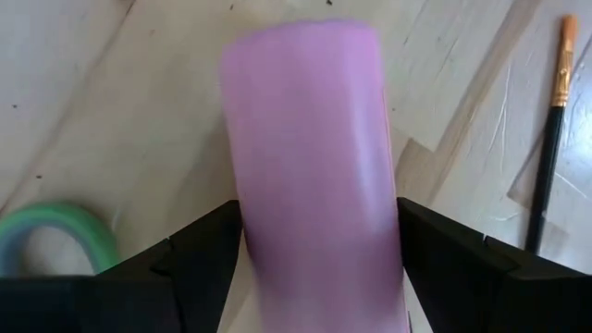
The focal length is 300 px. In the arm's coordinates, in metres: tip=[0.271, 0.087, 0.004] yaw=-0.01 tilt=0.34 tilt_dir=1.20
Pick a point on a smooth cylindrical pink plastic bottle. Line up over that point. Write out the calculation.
Smooth cylindrical pink plastic bottle: at (310, 166)
Spot straight below the gripper: (323, 216)
Offset right in the image ≈ -0.009 m
Offset up in the image ≈ 0.019 m
Image right, in the arm's axes = (cos(yaw), sin(yaw)) = (cos(-0.01), sin(-0.01)) = (1.000, -0.010)
Image up, in the arm's axes = (-sin(yaw), cos(yaw)) = (0.010, 1.000)
Move = offset right × image right + offset up × image up = -0.009 × (1.000, -0.010) + 0.019 × (0.010, 1.000) = (-0.009, 0.019) m
Target = tip + move = (0.271, 0.087) + (-0.009, 0.019) = (0.262, 0.106) m
Length of the move = √((-0.009)² + 0.019²) = 0.021 m
Lined up before the move (within 0.02 m)? 0.021 ≥ 0.02, so no
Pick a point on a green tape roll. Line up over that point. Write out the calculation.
Green tape roll: at (51, 235)
Spot straight below the gripper: (323, 216)
Offset right in the image ≈ -0.103 m
Offset up in the image ≈ -0.009 m
Image right, in the arm's axes = (cos(yaw), sin(yaw)) = (cos(-0.01), sin(-0.01)) = (1.000, -0.010)
Image up, in the arm's axes = (-sin(yaw), cos(yaw)) = (0.010, 1.000)
Move = offset right × image right + offset up × image up = -0.103 × (1.000, -0.010) + (-0.009) × (0.010, 1.000) = (-0.103, -0.008) m
Target = tip + move = (0.271, 0.087) + (-0.103, -0.008) = (0.168, 0.079) m
Length of the move = √((-0.103)² + (-0.008)²) = 0.103 m
Lined up before the move (within 0.02 m)? 0.103 ≥ 0.02, so no
